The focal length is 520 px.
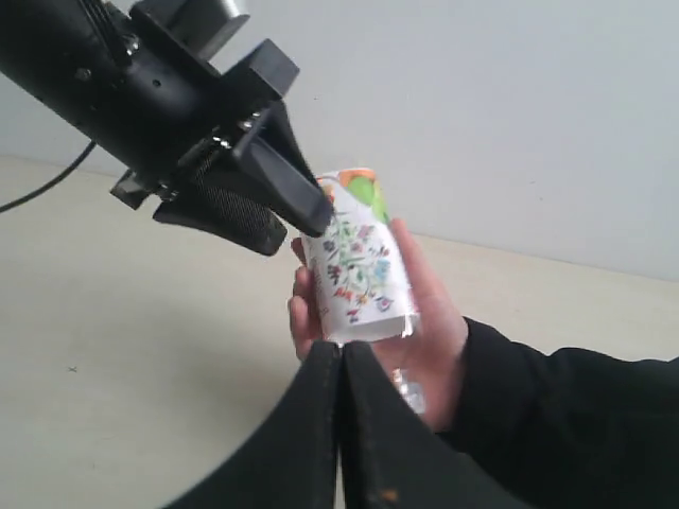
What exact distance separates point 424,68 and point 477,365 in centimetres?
41.8

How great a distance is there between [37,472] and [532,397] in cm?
31.9

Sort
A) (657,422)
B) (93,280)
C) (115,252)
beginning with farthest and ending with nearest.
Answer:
1. (115,252)
2. (93,280)
3. (657,422)

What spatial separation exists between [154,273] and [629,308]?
53.0 centimetres

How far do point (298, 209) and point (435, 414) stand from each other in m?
0.15

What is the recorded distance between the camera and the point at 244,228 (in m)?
0.30

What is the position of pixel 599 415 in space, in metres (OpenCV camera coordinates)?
(0.138, 0.096, 0.278)

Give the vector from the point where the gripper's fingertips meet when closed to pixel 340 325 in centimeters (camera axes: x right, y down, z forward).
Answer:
(0.2, 1.4, 14.4)

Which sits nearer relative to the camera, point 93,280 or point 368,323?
point 368,323

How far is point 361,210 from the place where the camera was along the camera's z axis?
0.942 ft

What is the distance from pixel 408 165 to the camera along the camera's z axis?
2.215ft

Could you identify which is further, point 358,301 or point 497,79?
point 497,79

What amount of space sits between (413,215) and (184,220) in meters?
0.45

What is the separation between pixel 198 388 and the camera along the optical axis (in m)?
0.43

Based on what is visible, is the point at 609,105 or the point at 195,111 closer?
the point at 195,111

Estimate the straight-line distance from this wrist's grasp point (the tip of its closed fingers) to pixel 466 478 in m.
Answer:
0.06

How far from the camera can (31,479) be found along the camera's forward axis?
0.34 m

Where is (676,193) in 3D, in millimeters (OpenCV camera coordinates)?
(390, -46, 609)

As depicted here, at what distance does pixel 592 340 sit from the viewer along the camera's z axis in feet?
1.75

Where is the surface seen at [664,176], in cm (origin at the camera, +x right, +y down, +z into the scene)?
(37.4, -6.5, 60.4)

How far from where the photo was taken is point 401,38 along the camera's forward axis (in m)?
0.61

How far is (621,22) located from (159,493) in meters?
0.60

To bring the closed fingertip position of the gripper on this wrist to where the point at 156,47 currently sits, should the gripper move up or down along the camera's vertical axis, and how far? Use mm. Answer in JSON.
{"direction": "up", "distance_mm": 117}

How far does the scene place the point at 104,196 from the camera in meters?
0.73

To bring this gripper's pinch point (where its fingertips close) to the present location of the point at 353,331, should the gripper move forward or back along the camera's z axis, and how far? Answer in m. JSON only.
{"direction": "forward", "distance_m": 0.143}

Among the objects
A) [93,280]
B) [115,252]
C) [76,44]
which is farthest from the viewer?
[115,252]

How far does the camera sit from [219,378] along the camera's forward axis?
1.442 ft
